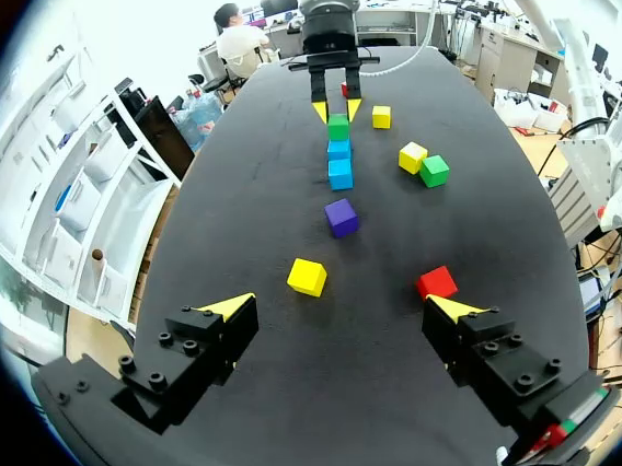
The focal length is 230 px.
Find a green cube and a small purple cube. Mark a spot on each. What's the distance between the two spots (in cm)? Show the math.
Green cube: pixel (434, 171), depth ~ 28.5 cm
Small purple cube: pixel (342, 217), depth ~ 26.5 cm
Difference across the image ~ 13.7 cm
Depth difference = 28.5 - 26.5 = 2.0 cm
Total distance = sqrt(difference across the image**2 + depth difference**2) = sqrt(13.7**2 + 2.0**2) = 13.8 cm
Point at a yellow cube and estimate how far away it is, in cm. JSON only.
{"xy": [308, 275], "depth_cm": 23.1}
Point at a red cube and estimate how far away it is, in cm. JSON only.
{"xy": [436, 282], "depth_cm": 20.8}
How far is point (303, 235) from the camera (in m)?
0.292
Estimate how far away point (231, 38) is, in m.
1.405
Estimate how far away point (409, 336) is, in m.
0.207
